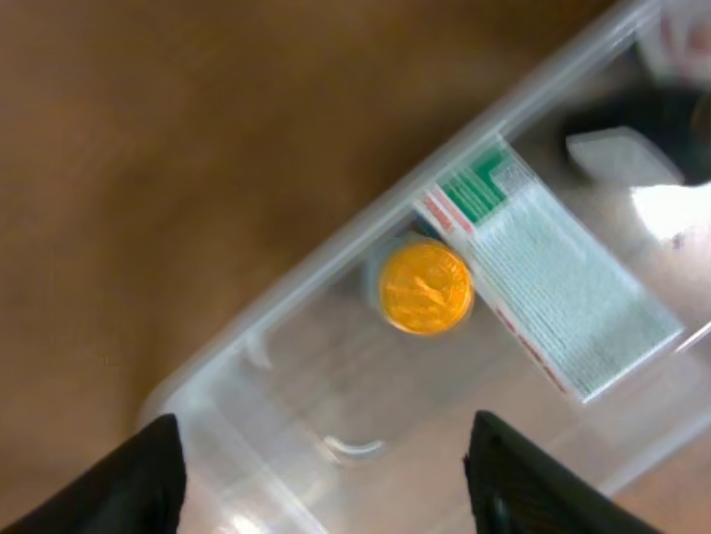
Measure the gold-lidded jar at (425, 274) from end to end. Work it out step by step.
True span ~ 3.8 cm
Edges: (425, 239), (425, 334)
Apparent span = 334 - 239 = 95 px
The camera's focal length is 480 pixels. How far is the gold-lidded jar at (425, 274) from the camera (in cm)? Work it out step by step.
Depth = focal length * true span / apparent span = 480 * 3.8 / 95 = 19.2 cm
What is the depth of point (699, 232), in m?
0.253
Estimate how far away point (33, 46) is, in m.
0.226
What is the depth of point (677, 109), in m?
0.185
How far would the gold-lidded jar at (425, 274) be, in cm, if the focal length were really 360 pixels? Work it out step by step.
Depth = focal length * true span / apparent span = 360 * 3.8 / 95 = 14.4 cm
